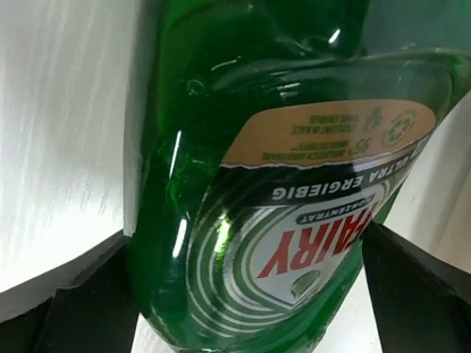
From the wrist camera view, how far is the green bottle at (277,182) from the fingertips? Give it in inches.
2.1
